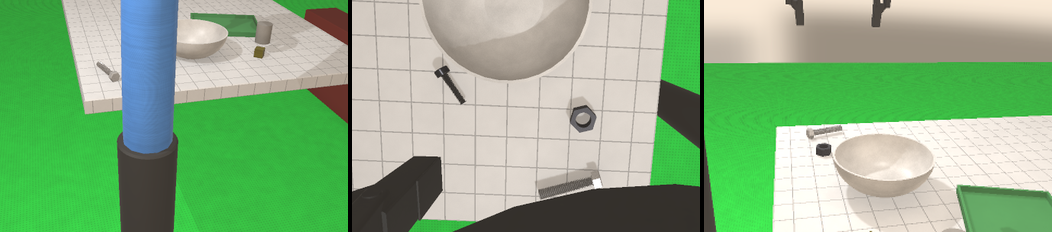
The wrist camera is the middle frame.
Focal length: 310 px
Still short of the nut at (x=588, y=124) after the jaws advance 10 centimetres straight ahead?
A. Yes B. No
A.
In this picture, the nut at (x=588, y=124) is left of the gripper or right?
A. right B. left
A.
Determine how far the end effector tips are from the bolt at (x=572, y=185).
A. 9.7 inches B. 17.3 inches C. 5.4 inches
A.
